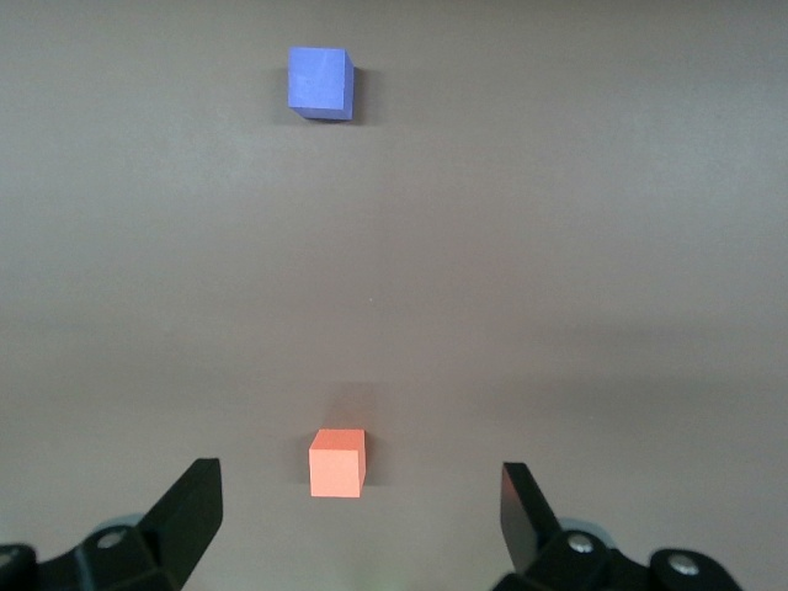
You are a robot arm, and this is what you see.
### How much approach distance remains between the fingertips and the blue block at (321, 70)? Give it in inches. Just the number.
14.3

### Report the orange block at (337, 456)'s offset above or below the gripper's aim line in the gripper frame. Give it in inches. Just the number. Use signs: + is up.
-7.1

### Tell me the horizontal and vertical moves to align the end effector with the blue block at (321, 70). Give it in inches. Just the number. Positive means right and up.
[-2.5, 10.1]

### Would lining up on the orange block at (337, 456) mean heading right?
No.

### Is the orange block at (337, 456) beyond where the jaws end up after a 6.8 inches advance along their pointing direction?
Yes.

